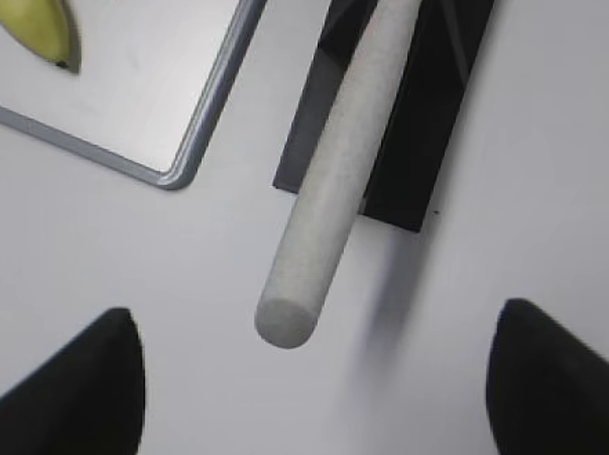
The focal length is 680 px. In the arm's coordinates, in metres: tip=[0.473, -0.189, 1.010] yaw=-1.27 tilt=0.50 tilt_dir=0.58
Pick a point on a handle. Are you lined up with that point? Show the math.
Handle: at (336, 182)
Going straight down, the gripper lands at: (376, 293)
Error right in the picture: about -0.005 m
Error up in the picture: about 0.041 m
Picture right, in the arm's axes = (cos(yaw), sin(yaw)) = (cos(-1.27), sin(-1.27)) = (0.296, -0.955)
Picture up, in the arm's axes = (-sin(yaw), cos(yaw)) = (0.955, 0.296)
Move = error right * picture right + error up * picture up = -0.005 * (0.296, -0.955) + 0.041 * (0.955, 0.296) = (0.038, 0.017) m
New position = tip + move = (0.473, -0.189) + (0.038, 0.017) = (0.511, -0.172) m
Length of the move = sqrt(0.038^2 + 0.017^2) = 0.042 m
Lined up (within 0.02 m)? 0.042 >= 0.02, so no
